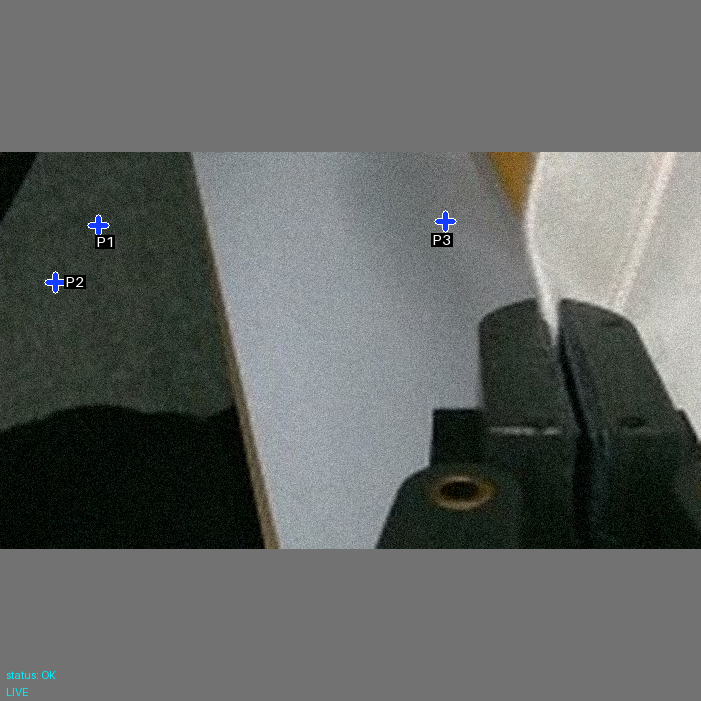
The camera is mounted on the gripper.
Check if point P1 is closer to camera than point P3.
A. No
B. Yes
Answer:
A
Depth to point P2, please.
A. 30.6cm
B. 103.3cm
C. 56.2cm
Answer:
B
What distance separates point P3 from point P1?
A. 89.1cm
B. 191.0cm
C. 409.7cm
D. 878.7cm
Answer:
A
